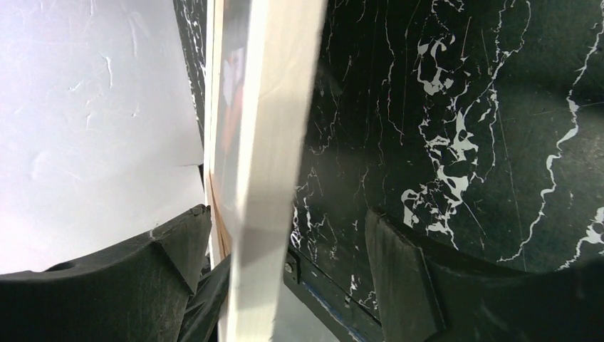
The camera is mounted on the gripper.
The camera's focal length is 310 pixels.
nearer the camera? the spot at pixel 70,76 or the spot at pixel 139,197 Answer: Should be the spot at pixel 70,76.
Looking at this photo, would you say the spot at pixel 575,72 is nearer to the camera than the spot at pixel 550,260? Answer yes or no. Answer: Yes
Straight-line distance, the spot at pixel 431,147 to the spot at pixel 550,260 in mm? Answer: Close to 116 millimeters.
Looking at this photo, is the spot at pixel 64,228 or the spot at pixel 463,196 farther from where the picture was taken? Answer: I'd go with the spot at pixel 64,228.
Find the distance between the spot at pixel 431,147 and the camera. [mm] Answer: It's about 262 millimeters away.
